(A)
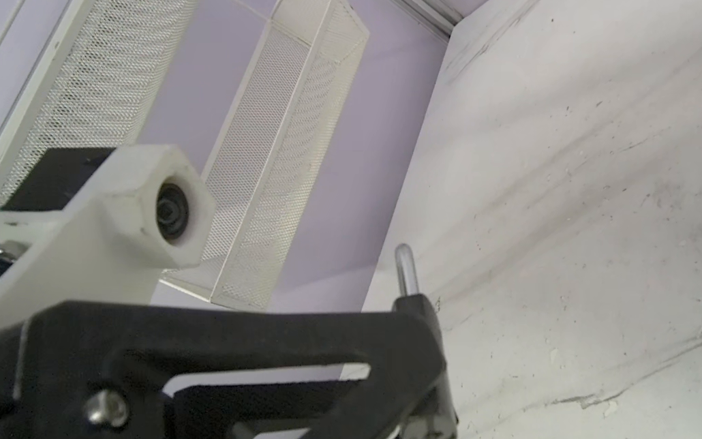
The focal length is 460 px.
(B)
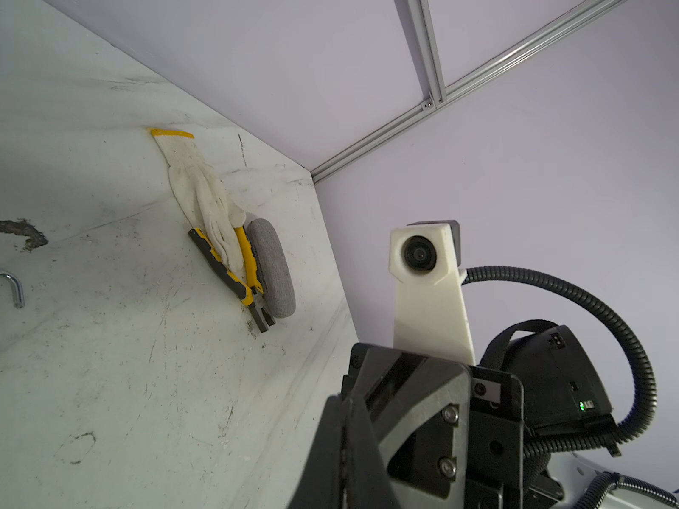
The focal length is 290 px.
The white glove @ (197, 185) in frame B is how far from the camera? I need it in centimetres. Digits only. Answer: 41.1
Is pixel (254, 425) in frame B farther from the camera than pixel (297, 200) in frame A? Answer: No.
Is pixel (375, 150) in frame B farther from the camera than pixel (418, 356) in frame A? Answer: Yes.
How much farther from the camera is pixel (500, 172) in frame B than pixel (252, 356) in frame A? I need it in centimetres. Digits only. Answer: 56.4
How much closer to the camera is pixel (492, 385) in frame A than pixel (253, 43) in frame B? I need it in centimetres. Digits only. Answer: 13.2
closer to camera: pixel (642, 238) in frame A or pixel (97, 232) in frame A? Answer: pixel (97, 232) in frame A
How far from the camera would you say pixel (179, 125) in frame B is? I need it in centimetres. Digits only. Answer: 44.4
